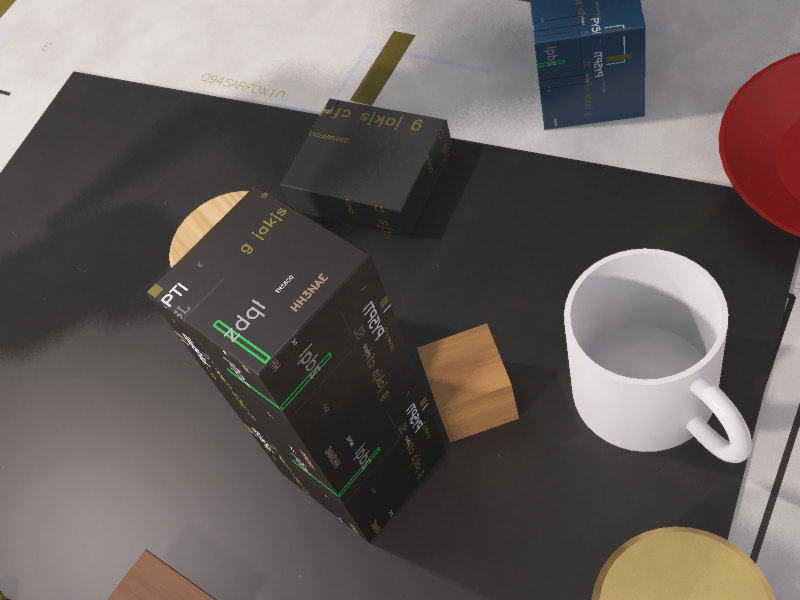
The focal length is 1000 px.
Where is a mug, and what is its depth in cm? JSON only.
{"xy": [651, 339], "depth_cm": 57.6}
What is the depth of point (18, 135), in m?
0.79
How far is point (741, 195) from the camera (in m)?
0.59
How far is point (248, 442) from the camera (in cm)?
59.6
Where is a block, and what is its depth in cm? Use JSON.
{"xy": [468, 382], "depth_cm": 54.1}
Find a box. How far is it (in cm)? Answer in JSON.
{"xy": [306, 356], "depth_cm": 40.6}
